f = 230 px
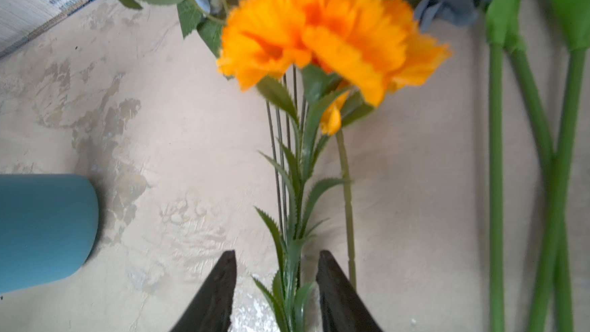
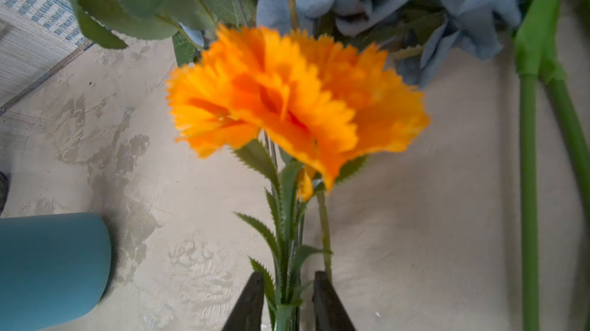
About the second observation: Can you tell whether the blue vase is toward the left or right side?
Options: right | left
left
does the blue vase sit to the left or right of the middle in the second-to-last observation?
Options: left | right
left
